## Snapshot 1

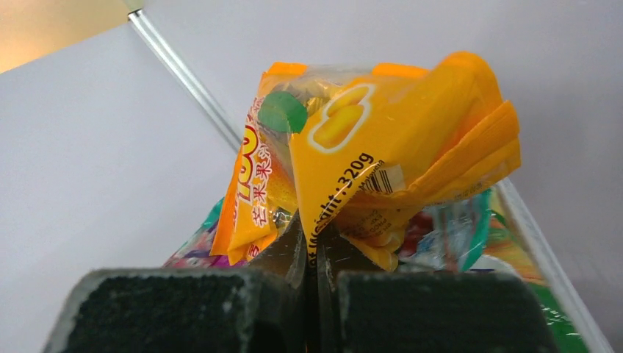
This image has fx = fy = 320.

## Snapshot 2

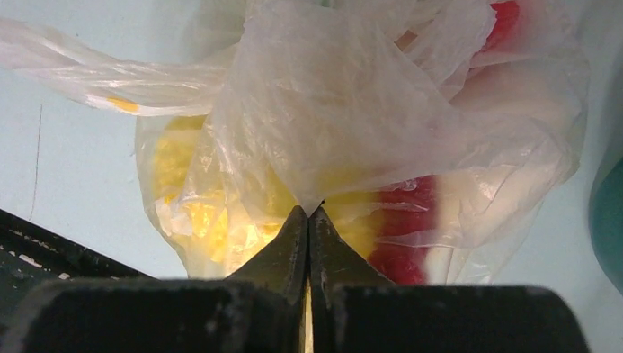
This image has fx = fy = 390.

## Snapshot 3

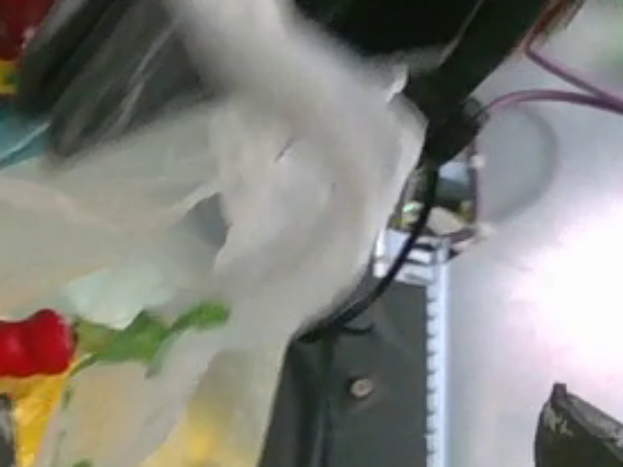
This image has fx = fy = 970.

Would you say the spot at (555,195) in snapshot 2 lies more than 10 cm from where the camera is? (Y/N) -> Y
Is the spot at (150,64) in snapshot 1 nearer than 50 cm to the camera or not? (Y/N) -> N
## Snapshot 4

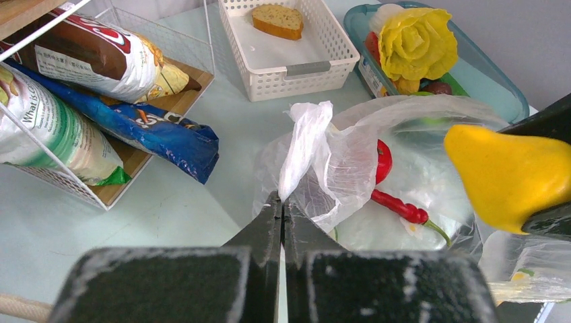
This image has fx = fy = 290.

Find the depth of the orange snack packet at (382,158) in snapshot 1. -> about 10.3 cm
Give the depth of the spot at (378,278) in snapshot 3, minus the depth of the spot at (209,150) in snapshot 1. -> -12.2 cm
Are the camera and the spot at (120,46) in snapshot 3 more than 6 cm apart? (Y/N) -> Y
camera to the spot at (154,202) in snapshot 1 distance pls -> about 59.7 cm
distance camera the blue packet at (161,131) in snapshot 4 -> about 35.8 cm
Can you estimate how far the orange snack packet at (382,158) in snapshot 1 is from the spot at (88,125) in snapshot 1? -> about 63.6 cm
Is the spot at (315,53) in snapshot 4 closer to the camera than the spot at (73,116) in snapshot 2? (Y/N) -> N
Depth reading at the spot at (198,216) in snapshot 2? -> about 15.9 cm
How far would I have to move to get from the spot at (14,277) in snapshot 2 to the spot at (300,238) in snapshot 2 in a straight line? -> about 23.6 cm
